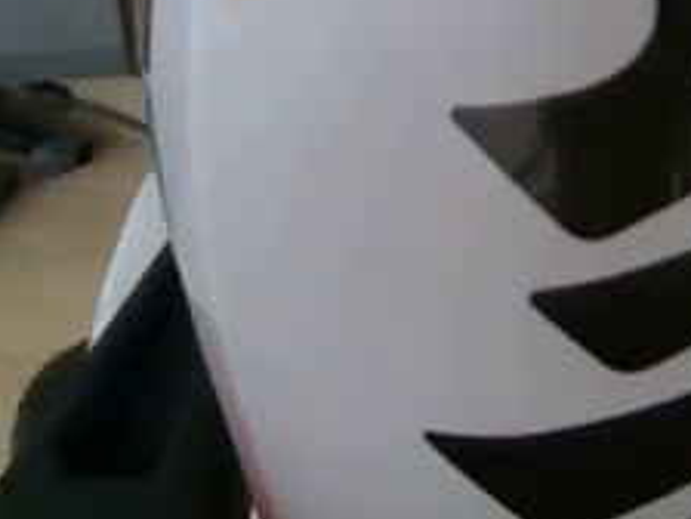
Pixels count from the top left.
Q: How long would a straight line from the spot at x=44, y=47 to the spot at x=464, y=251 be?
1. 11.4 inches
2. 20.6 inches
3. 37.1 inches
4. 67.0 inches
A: 2
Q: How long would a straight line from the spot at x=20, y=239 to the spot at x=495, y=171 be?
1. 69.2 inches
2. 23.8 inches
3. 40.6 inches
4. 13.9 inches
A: 2
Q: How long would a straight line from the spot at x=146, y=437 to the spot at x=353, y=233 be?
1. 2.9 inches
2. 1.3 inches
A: 2
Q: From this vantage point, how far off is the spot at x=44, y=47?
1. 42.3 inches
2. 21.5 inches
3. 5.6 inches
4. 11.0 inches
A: 2
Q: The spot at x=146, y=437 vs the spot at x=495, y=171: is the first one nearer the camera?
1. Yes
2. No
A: 2
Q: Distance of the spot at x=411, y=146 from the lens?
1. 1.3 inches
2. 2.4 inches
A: 2
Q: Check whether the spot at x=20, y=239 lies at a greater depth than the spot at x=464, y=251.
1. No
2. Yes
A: 2
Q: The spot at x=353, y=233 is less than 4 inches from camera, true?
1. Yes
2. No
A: 1
